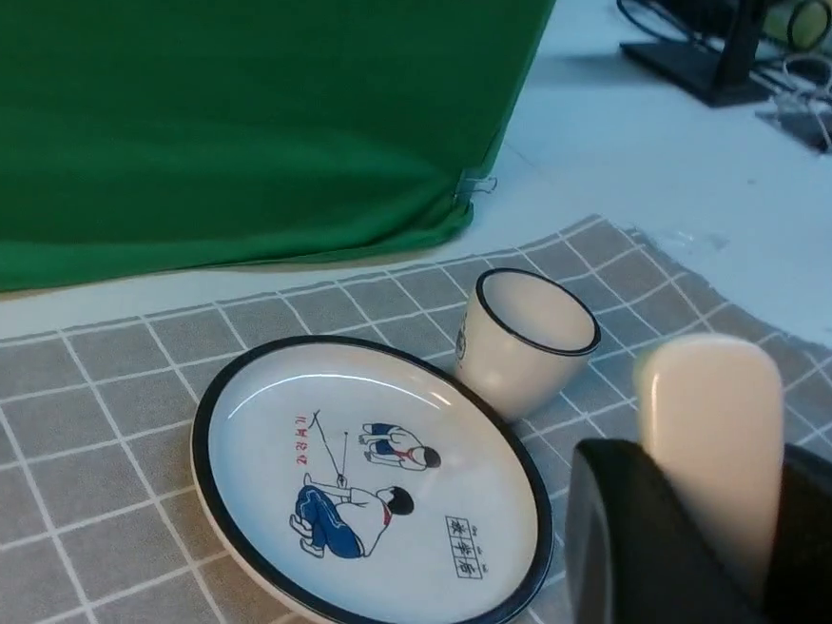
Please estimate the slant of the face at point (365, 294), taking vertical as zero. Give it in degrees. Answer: about 90 degrees
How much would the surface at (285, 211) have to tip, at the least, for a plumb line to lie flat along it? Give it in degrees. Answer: about 3 degrees
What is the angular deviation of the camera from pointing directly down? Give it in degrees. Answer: about 56 degrees
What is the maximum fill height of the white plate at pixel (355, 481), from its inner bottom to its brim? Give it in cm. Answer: about 2.0 cm
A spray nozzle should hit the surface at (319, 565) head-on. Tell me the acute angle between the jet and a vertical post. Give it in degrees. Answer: about 3 degrees
